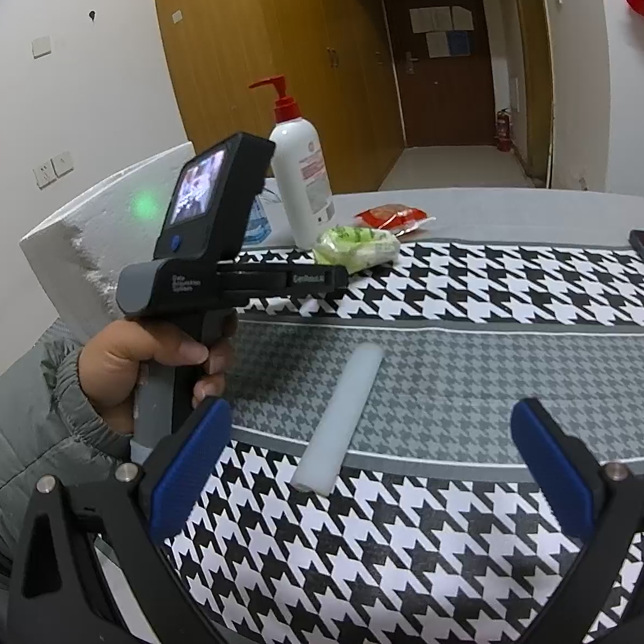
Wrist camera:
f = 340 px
Dragging the mouse pointer from the white foam cylinder near (342, 417) to the white foam block near (93, 252) in this image, which way would it move, right or left? left
If this photo were flipped upside down, would the white foam cylinder near (342, 417) appear below the white foam block near (93, 252)? no
If I crop a thin strip at a time from the right side, which of the white foam block near (93, 252) or the white foam cylinder near (342, 417) stays in the picture longer? the white foam block
